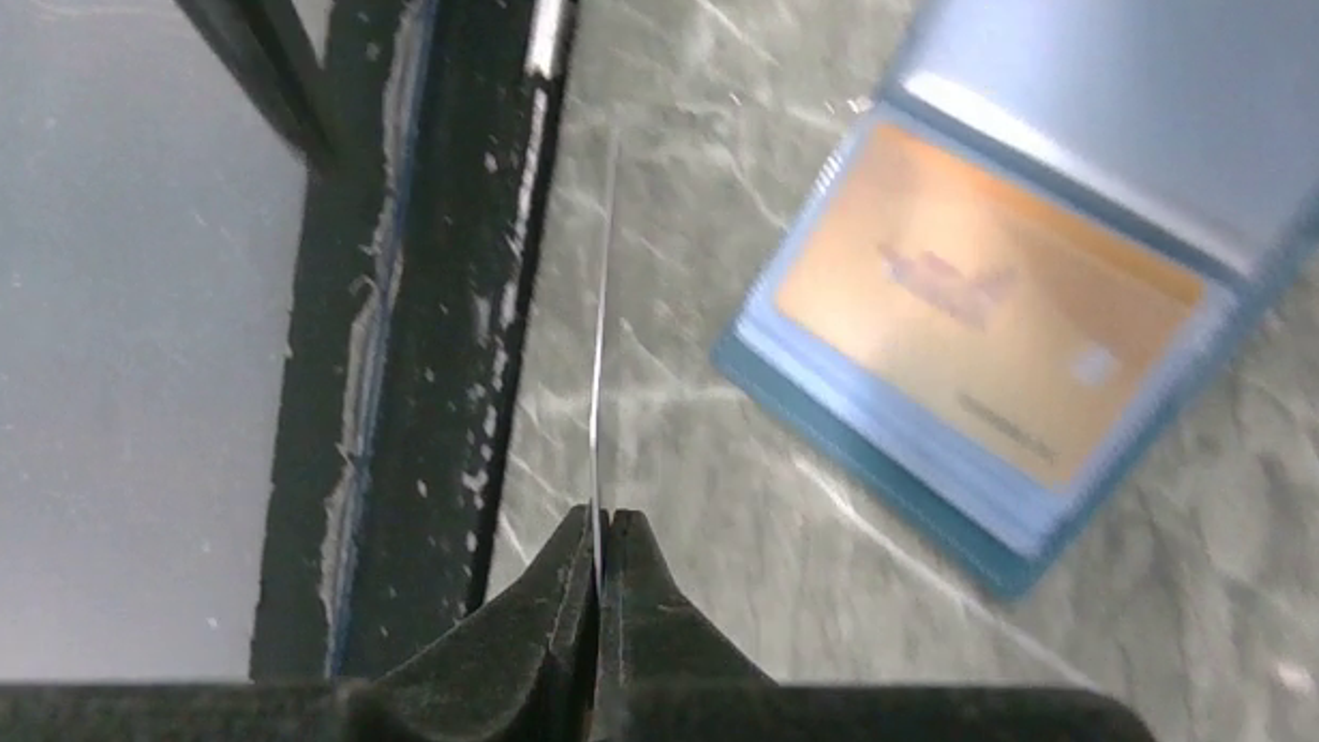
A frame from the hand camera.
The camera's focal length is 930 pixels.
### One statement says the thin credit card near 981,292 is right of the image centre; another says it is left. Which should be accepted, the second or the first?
The first

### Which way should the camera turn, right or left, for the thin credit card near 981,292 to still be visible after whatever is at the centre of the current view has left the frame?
Right

